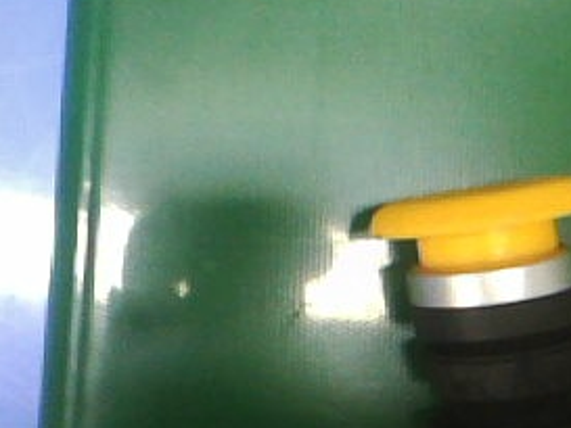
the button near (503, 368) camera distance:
17.3 centimeters.
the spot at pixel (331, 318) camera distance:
19.5 centimeters.
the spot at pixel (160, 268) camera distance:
19.4 centimeters.
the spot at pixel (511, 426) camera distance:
17.6 centimeters.
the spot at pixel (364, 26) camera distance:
19.6 centimeters.
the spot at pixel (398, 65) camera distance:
19.7 centimeters.
